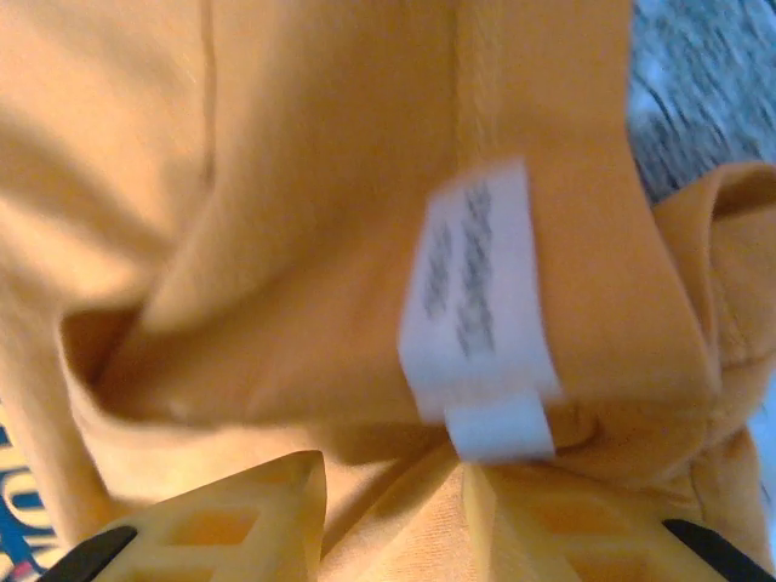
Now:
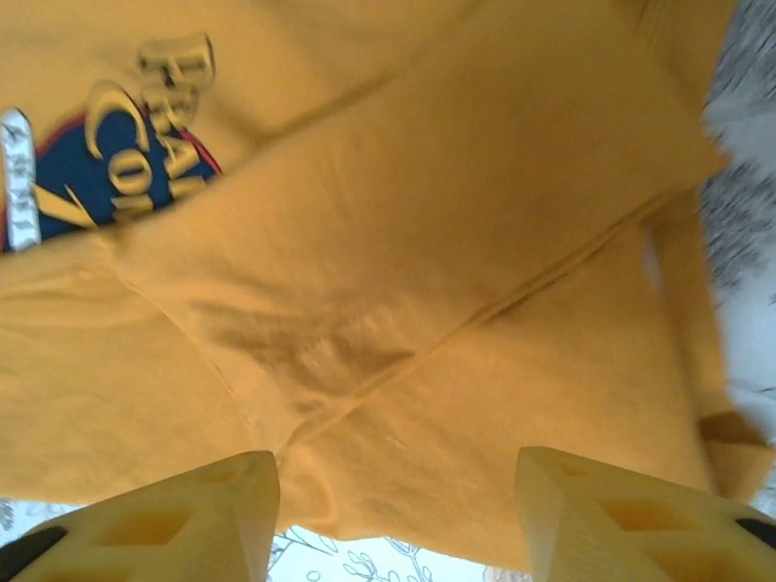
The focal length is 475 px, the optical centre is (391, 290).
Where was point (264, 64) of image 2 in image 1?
out of view
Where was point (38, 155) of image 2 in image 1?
out of view
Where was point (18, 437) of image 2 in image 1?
out of view
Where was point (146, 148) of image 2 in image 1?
out of view
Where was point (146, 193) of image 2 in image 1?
out of view
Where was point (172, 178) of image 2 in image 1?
out of view
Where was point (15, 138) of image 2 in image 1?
out of view
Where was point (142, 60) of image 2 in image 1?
out of view
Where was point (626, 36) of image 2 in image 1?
out of view
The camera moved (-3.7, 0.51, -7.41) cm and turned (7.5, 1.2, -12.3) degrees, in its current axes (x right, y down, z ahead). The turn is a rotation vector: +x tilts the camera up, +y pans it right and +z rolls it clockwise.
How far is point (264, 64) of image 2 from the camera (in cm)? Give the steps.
Same point in image 1: out of view, so can't triangulate
Estimated depth ≈ 18.7 cm
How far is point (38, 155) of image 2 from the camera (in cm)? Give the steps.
Same point in image 1: out of view, so can't triangulate
Estimated depth ≈ 22.6 cm
